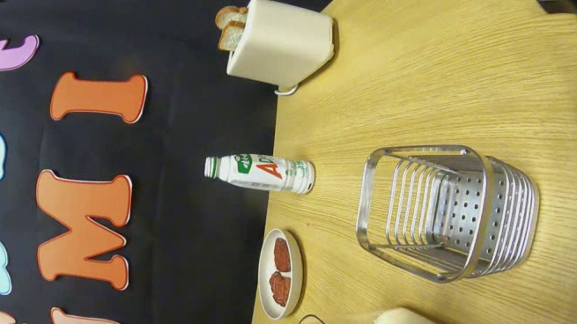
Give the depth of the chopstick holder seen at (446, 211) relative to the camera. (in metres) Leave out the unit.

0.243

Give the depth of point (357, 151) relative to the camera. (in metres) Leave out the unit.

0.439

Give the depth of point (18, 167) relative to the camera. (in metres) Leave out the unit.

0.596

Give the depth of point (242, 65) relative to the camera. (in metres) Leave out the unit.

0.564

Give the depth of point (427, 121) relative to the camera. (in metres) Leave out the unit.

0.309

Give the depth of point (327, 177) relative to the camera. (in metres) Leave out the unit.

0.511

